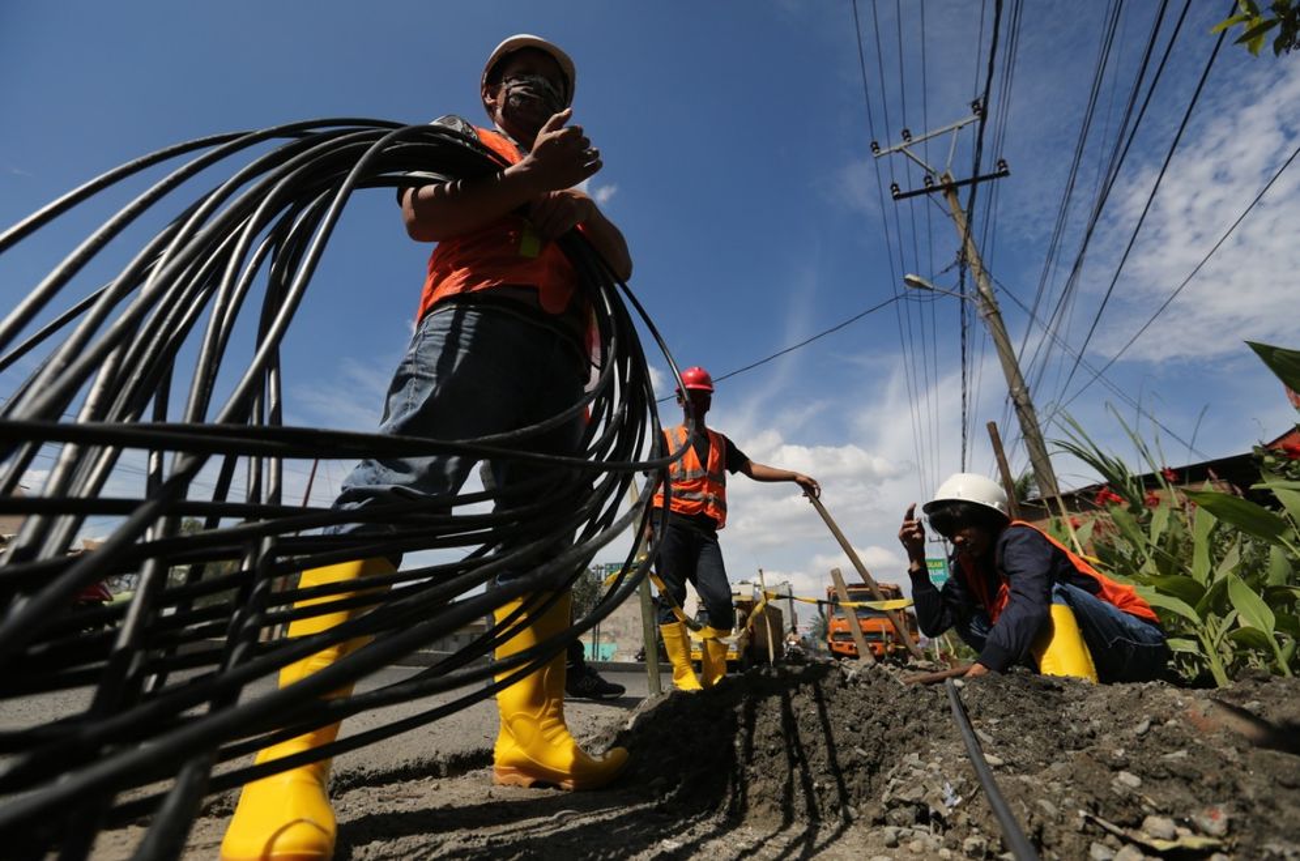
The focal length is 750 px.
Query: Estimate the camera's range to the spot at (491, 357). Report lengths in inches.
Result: Approximately 62.4 in.
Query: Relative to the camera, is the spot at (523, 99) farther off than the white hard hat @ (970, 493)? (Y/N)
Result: N
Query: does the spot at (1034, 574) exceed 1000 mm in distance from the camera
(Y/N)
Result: Y
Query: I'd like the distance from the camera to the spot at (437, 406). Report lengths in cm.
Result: Looks like 151.5 cm.
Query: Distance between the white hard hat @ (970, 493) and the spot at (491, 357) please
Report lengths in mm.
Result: The distance is about 1981 mm.
